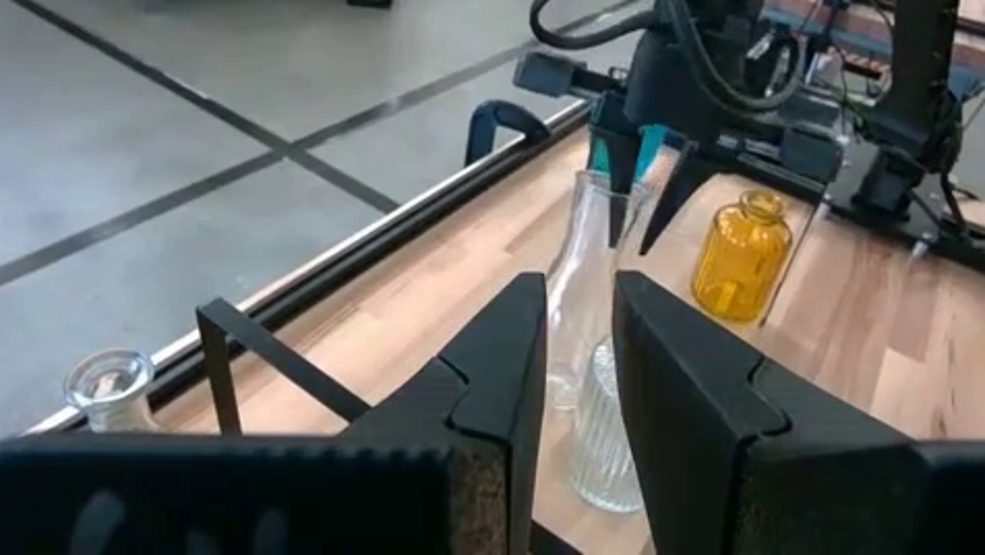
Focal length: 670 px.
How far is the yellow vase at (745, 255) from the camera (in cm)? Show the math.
Actual span ≈ 6.1 cm
Edge pixels: (706, 241), (782, 268)
Span in pixels = √((782 - 706)² + (268 - 241)²) = 81 px
Distance = focal length × actual span / span in pixels = 670 × 6.1 / 81 = 50.5 cm
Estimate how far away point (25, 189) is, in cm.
197.6
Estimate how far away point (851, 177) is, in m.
0.80
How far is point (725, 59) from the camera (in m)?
0.33
